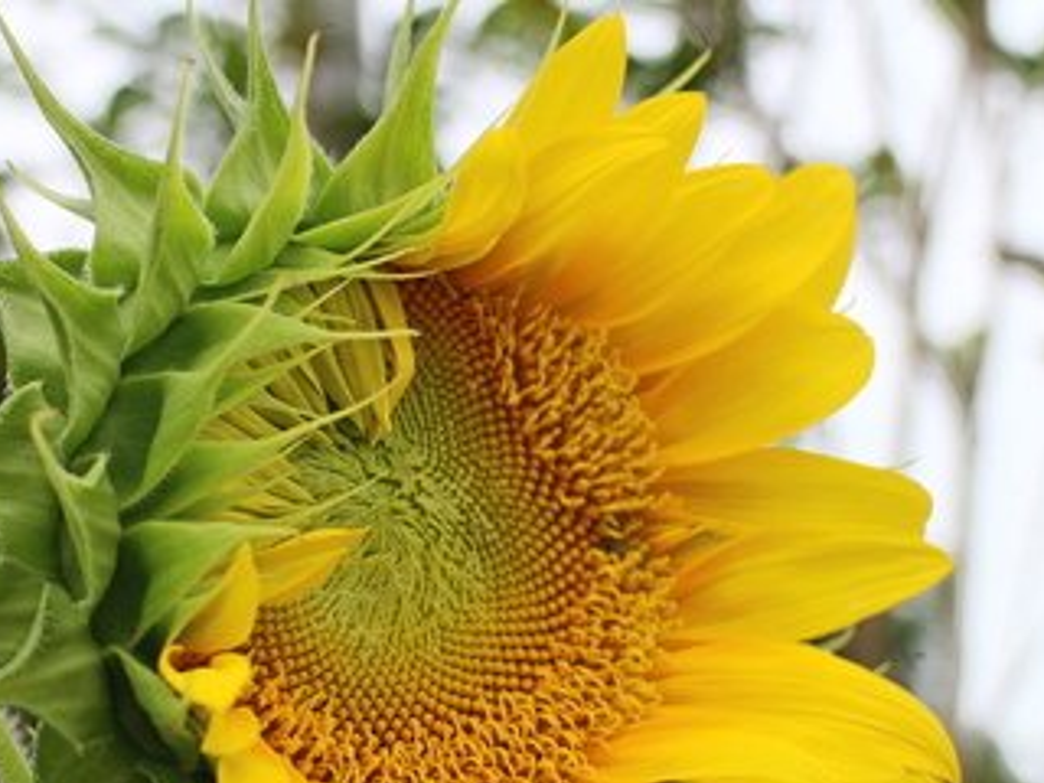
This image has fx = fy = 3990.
Checking: how far is the bright yellow petal at (787, 738) from my camera right now? In millimetres, please. Answer in JSON.
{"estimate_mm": 692}
